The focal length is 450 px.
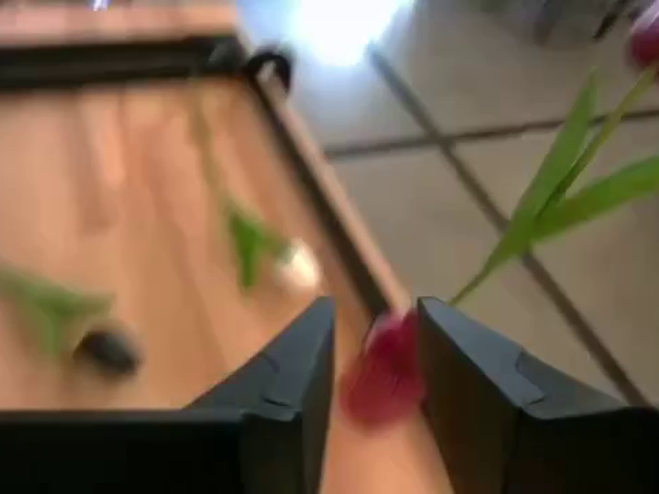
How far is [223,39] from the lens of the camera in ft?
1.875

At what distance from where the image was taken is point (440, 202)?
1.702 metres

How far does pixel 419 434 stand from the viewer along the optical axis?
346 millimetres

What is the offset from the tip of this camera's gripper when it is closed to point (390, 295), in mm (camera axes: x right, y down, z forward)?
(41, 27, 292)

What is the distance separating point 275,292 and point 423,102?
1902mm

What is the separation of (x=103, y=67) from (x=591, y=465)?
0.582m

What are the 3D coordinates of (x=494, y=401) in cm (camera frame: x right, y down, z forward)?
(2.5, 2.3, 6.5)

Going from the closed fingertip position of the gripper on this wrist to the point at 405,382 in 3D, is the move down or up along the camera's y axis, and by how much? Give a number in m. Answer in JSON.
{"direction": "down", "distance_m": 0.066}

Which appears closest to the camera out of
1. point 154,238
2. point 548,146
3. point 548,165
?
point 548,165

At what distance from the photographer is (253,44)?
22.93 inches

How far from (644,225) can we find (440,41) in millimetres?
1426

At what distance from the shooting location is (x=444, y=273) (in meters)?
1.503

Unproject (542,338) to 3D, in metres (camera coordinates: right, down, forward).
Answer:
(0.696, 0.297, 1.424)

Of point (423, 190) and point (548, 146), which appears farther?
point (548, 146)

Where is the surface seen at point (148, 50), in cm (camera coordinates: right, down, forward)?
(-21.7, -23.8, 53.7)

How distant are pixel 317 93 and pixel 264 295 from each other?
1.720 meters

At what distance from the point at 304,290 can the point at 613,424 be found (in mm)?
347

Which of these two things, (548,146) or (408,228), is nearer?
(408,228)

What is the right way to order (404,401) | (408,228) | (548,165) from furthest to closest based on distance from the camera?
1. (408,228)
2. (404,401)
3. (548,165)

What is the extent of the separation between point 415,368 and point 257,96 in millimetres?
406

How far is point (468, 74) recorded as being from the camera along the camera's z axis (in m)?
2.311

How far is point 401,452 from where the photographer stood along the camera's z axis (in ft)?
1.106

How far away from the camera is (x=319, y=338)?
0.080 metres

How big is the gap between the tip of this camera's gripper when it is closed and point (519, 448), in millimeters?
52

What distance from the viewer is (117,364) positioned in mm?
308

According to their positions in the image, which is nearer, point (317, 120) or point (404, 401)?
point (404, 401)

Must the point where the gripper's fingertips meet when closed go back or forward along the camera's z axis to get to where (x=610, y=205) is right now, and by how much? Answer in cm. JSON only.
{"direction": "forward", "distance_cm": 7.7}
